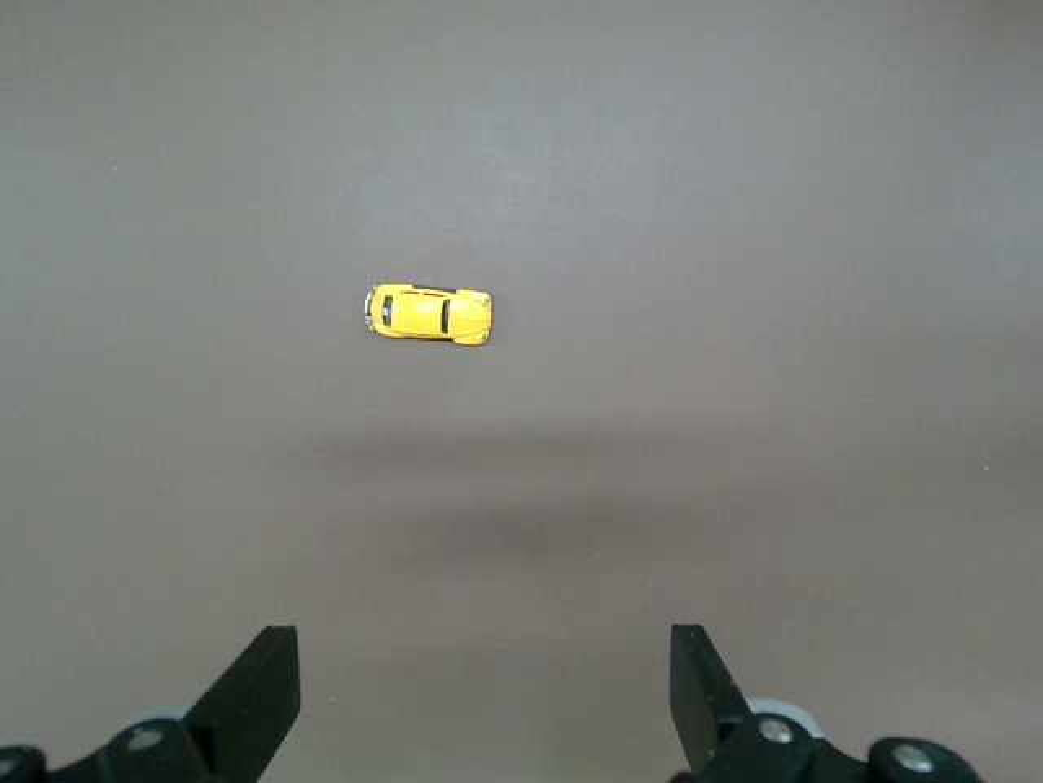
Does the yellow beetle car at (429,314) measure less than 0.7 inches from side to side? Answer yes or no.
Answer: No.
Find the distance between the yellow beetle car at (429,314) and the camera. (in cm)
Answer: Roughly 54.8 centimeters.
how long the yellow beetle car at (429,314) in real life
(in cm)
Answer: Roughly 11.4 centimeters.
